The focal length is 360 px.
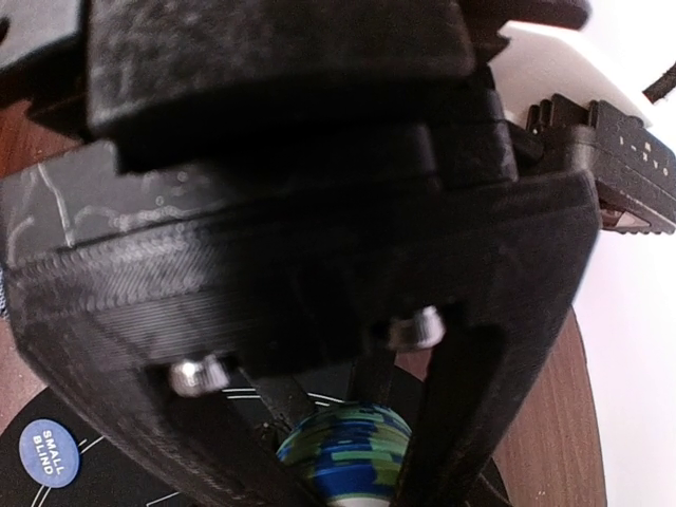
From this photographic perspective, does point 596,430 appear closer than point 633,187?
No

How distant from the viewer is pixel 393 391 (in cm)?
27.8

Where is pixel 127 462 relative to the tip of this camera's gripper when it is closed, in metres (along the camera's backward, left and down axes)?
(-0.090, 0.146, 0.087)

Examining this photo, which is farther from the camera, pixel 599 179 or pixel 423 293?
pixel 599 179

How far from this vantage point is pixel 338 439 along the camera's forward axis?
72mm

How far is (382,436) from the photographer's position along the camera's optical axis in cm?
7.5

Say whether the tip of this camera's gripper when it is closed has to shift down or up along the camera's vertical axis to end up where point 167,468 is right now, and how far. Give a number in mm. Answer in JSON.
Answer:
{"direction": "up", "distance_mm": 30}

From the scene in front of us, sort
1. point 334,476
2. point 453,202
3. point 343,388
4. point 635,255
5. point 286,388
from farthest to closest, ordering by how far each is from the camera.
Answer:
1. point 635,255
2. point 343,388
3. point 286,388
4. point 334,476
5. point 453,202

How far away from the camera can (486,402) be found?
41mm

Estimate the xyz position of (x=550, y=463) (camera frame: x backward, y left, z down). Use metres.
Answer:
(-0.309, -0.235, 0.240)

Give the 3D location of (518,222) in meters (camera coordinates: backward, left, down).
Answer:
(-0.030, -0.016, -0.003)

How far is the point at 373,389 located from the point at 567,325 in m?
0.42

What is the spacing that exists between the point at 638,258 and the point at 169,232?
1.641 ft

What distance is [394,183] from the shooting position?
0.03 meters

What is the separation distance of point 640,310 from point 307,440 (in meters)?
0.46

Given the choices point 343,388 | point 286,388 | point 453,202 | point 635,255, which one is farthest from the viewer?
point 635,255

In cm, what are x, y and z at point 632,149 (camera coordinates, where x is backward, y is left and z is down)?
(-6.5, -7.0, -2.4)

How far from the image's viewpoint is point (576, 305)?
16.68 inches

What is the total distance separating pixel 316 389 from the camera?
255 mm

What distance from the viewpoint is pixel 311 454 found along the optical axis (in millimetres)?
69

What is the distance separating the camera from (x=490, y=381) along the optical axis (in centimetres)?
3.9

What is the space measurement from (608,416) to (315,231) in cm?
53.5

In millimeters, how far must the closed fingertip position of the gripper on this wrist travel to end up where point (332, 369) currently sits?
178

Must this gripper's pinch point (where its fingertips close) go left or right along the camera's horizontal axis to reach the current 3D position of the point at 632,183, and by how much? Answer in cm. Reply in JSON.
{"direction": "right", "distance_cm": 6.8}

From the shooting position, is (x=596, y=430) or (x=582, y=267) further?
(x=596, y=430)

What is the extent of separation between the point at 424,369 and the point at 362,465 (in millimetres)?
251

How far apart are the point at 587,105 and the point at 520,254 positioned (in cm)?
7.5
